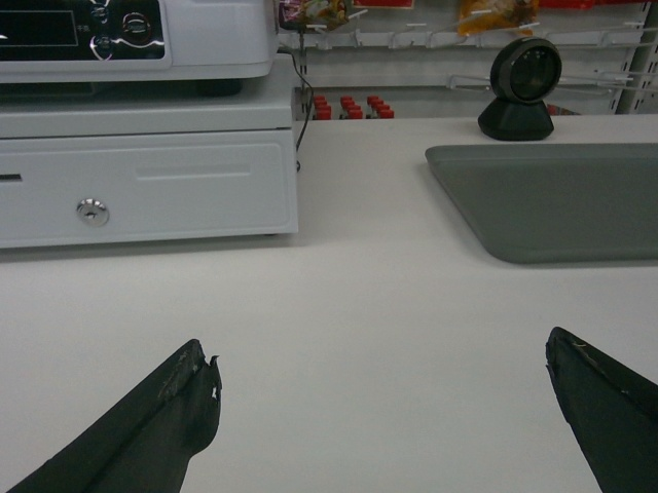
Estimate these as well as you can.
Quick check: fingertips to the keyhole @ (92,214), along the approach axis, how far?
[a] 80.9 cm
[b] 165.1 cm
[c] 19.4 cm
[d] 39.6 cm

[c]

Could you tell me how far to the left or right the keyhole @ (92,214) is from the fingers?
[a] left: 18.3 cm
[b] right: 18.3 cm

[a]

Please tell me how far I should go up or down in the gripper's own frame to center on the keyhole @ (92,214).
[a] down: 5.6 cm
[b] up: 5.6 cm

[a]

